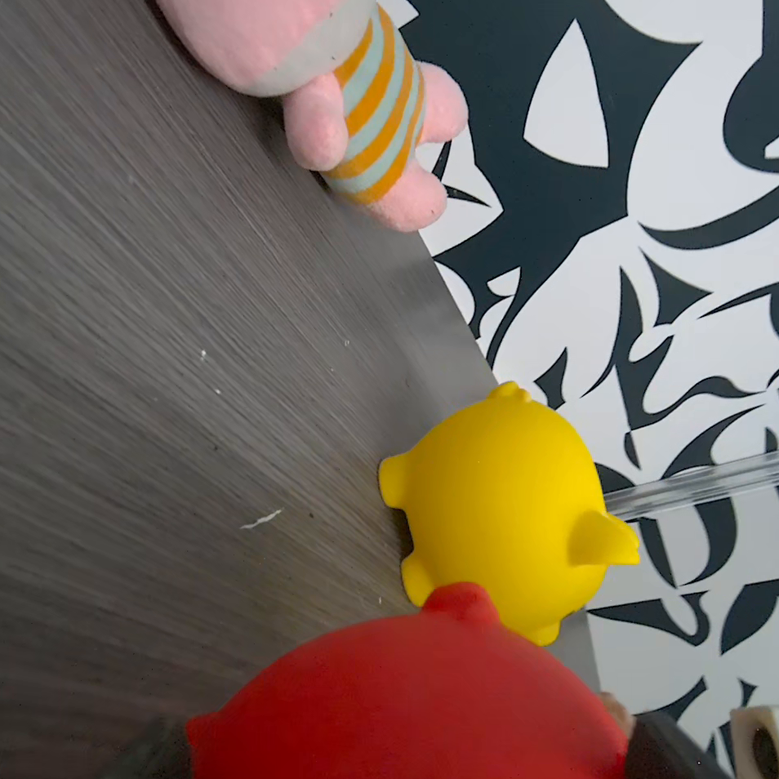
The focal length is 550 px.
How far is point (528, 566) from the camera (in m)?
0.247
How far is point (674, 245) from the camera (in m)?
0.549
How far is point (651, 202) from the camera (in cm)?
51.5
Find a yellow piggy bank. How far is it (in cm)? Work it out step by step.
Location: (492, 486)
Endpoints: (405, 588), (595, 470)
Size in pixels = sqrt((595 - 405)**2 + (588 - 470)**2) = 224 px
True size ~ 10.8 cm
Depth = focal length * true size / size in pixels = 550 * 10.8 / 224 = 26.5 cm
